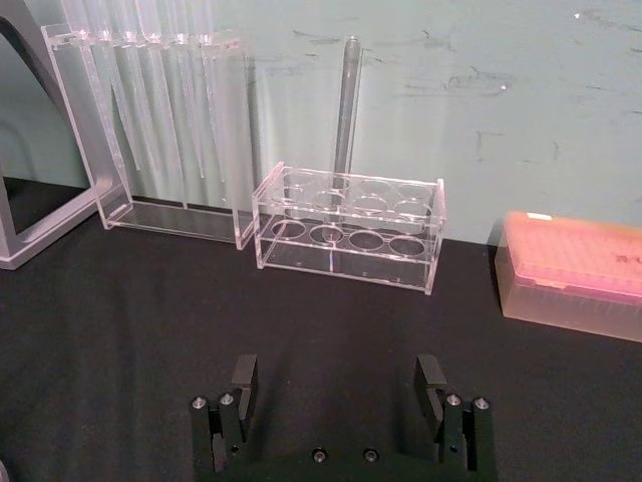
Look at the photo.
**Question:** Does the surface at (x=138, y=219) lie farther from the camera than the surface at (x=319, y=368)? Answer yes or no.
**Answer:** yes

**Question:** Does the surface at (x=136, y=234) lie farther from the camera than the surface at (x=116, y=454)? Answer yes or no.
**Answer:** yes

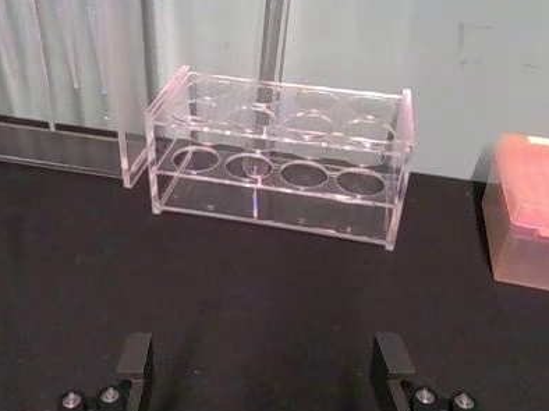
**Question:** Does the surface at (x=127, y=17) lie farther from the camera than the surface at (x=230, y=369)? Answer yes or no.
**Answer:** yes

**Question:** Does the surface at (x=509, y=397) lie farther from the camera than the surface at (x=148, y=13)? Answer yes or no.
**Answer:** no

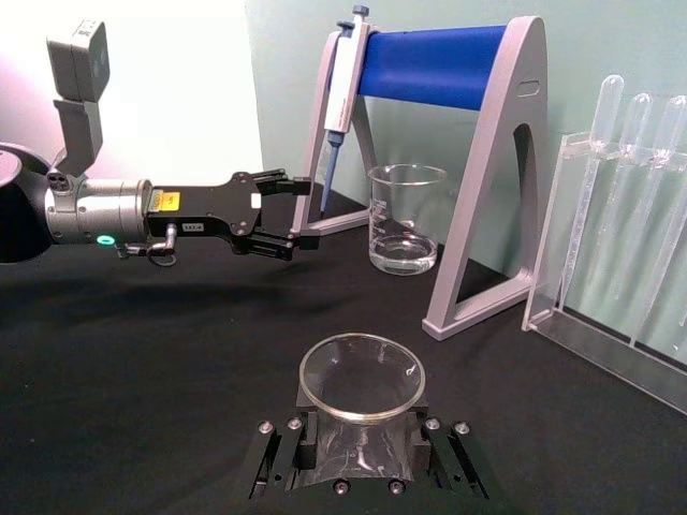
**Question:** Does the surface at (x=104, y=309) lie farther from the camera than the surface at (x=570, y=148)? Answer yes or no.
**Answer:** yes

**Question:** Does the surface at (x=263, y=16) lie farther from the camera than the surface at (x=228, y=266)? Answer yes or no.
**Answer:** yes

